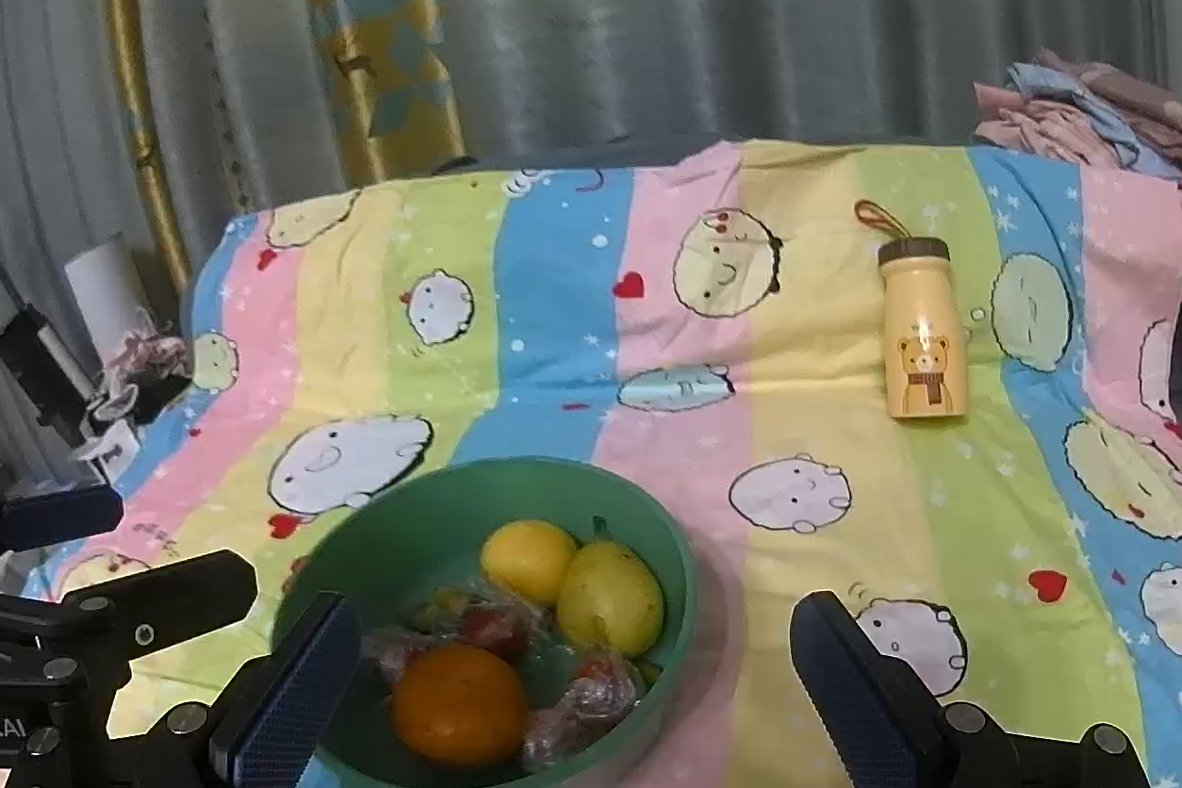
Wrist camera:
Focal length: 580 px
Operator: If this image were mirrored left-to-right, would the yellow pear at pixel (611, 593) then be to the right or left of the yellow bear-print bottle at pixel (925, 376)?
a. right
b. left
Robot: a
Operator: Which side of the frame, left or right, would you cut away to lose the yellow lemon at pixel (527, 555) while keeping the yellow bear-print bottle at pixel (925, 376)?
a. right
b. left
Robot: b
